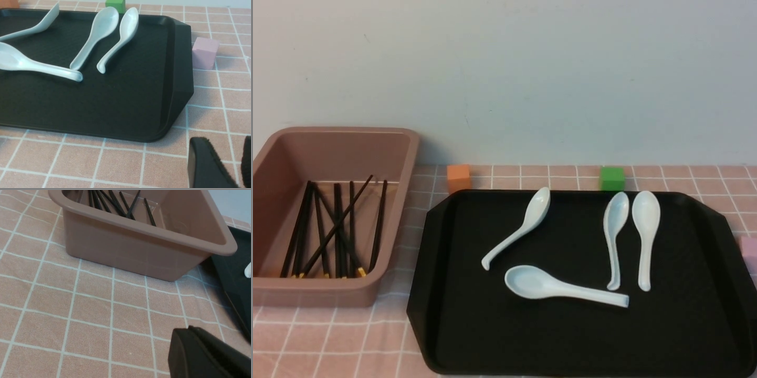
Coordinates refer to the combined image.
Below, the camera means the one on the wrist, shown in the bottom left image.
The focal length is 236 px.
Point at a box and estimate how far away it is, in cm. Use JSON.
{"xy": [130, 247], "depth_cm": 28.6}
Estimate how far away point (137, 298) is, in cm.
30.2
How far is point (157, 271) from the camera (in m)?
0.320
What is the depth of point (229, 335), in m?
0.301
